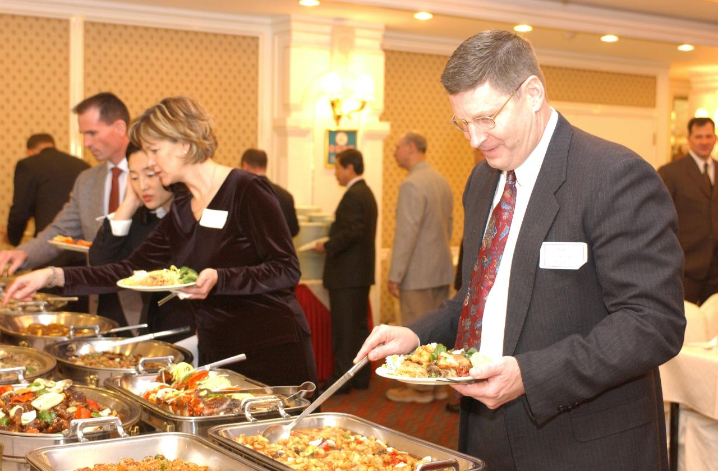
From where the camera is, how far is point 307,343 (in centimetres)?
246

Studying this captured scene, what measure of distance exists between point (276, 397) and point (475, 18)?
4.53 m

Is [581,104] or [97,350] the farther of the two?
[581,104]

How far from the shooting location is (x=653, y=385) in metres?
1.50

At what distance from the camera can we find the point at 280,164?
6227 millimetres

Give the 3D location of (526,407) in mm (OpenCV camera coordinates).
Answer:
(301, 309, 1454)

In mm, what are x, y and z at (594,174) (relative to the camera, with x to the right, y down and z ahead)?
(407, -106, 1396)

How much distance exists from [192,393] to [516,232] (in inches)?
33.2

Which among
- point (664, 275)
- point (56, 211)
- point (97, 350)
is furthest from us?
point (56, 211)

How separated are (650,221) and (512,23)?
4844 mm

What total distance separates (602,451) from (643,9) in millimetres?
5535

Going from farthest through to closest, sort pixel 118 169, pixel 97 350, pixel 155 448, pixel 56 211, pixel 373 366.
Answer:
pixel 373 366 → pixel 56 211 → pixel 118 169 → pixel 97 350 → pixel 155 448

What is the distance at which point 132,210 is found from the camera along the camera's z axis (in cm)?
308

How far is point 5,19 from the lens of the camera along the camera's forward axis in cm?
541

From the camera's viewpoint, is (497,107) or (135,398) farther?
(135,398)

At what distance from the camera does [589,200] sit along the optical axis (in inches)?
54.4

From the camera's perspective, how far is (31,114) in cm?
563

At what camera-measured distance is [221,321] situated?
2.41 metres

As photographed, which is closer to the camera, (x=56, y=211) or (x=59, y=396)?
(x=59, y=396)

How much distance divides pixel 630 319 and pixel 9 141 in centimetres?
520

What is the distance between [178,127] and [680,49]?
6.24 meters

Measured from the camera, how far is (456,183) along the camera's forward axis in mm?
7469

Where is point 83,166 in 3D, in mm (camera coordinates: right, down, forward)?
(-1744, -439, 5129)
